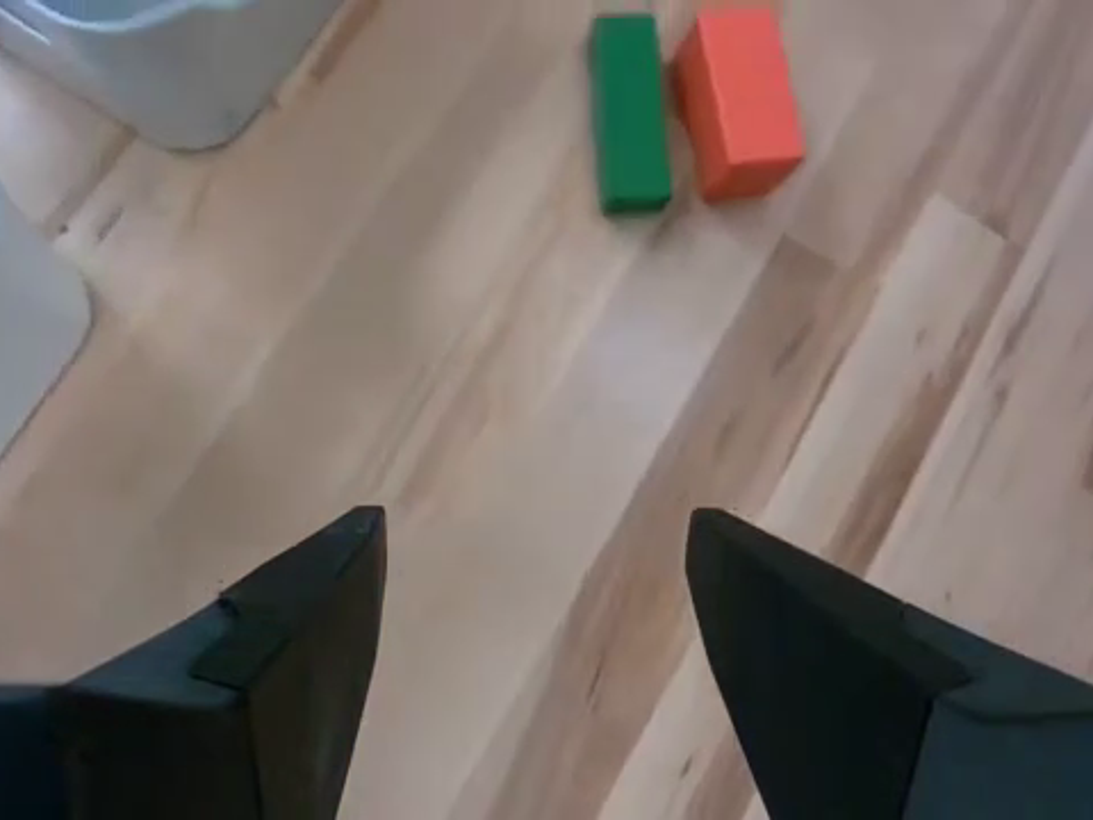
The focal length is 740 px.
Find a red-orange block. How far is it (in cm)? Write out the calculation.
Location: (729, 71)
Edges: (682, 113), (791, 89)
Size in pixels = sqrt((791 - 682)^2 + (113 - 89)^2) = 112 px
Actual size: about 3.9 cm
Depth = focal length * actual size / size in pixels = 740 * 3.9 / 112 = 25.8 cm
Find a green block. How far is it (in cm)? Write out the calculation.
Location: (627, 67)
Edges: (594, 116), (665, 111)
Size in pixels = sqrt((665 - 594)^2 + (116 - 111)^2) = 71 px
Actual size: about 2.6 cm
Depth = focal length * actual size / size in pixels = 740 * 2.6 / 71 = 27.1 cm
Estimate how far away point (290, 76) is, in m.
0.273
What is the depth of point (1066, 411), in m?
0.277
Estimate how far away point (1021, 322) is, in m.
0.281
